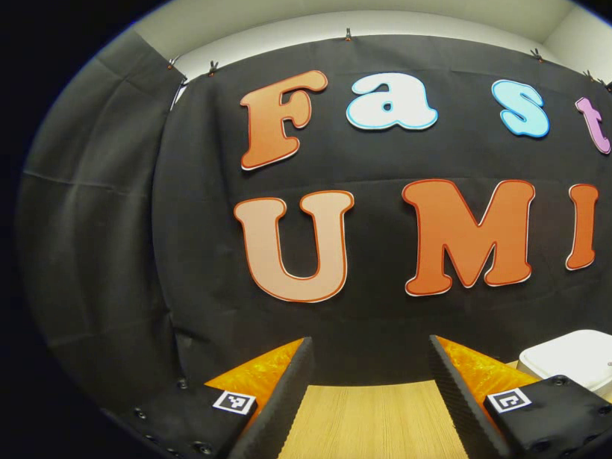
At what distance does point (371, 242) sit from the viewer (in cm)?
48.4

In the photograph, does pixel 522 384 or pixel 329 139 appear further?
pixel 329 139

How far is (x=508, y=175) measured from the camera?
0.394 meters

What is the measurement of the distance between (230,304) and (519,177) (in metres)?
0.807

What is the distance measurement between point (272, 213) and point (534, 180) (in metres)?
0.652

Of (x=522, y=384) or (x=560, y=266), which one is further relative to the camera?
(x=560, y=266)

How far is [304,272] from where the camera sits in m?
0.523

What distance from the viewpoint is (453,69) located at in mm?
417

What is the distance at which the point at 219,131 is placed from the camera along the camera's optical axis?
0.592m

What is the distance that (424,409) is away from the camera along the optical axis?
355 mm

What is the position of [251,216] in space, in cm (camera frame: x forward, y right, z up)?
(55.7, -13.2, 3.4)

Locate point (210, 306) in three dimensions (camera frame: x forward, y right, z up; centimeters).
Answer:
(55.8, -26.0, -21.6)

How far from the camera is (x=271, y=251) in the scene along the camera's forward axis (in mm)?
544

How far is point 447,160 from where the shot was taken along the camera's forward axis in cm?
43.6

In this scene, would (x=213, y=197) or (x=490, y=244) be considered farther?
(x=213, y=197)

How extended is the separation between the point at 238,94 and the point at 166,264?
21.73 inches

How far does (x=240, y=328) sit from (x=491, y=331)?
647 millimetres
